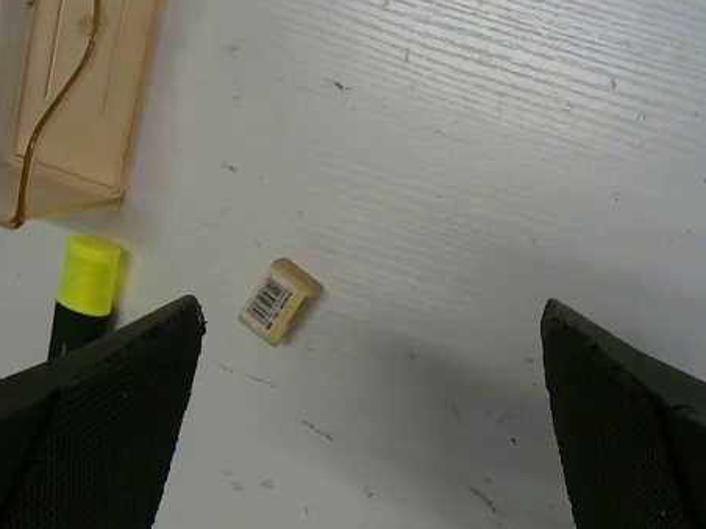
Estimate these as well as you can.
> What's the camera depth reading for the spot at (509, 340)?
25.1 centimetres
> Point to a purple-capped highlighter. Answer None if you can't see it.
None
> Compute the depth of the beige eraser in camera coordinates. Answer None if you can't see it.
26.5 centimetres
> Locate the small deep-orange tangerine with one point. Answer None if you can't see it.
None
